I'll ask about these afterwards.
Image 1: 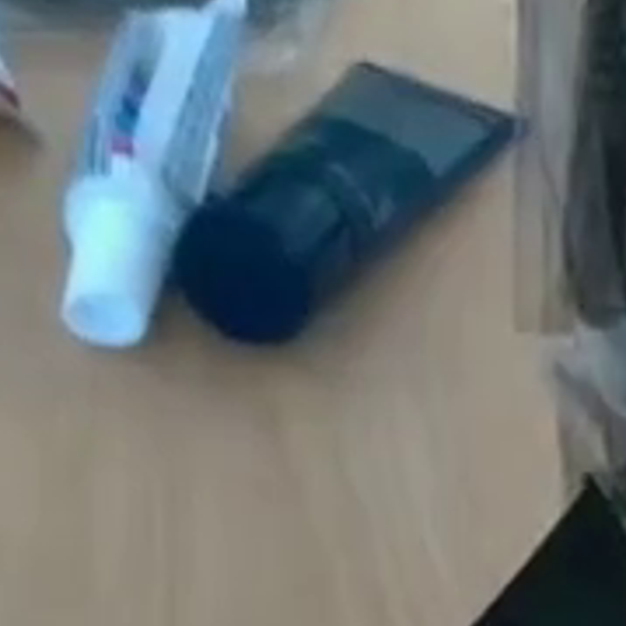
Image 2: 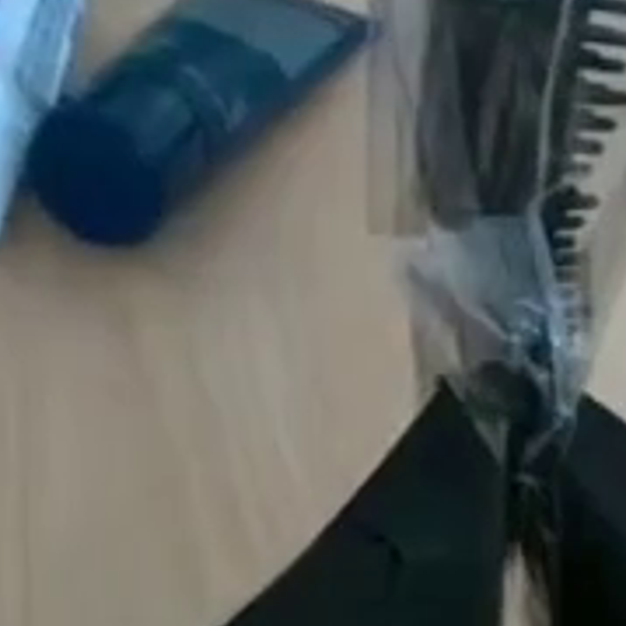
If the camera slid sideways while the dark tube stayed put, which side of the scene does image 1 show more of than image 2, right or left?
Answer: left
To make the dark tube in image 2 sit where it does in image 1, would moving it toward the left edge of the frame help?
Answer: no
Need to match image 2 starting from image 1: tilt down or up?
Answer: down
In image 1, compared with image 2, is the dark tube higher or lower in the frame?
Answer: lower
